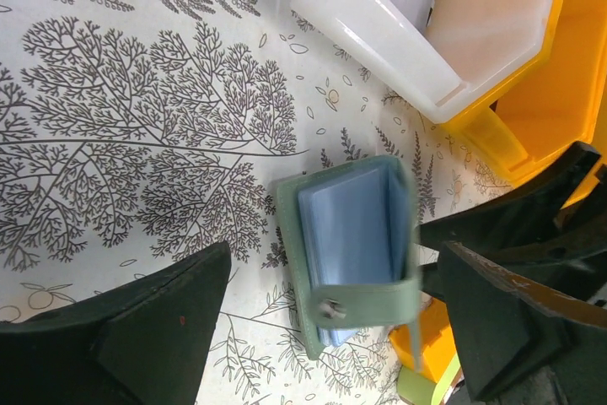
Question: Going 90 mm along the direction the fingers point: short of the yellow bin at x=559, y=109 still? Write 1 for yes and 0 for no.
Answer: 1

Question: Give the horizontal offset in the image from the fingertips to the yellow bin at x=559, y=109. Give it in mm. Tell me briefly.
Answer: Roughly 177 mm to the right.

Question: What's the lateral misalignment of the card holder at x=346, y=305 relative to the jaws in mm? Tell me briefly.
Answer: Should be 4 mm to the right.

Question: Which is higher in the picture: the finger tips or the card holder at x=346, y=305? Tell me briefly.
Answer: The finger tips are higher in the picture.

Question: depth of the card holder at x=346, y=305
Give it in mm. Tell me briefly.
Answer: Close to 162 mm.

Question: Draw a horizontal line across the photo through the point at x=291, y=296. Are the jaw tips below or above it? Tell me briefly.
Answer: In the photo, the jaw tips are above the point at x=291, y=296.

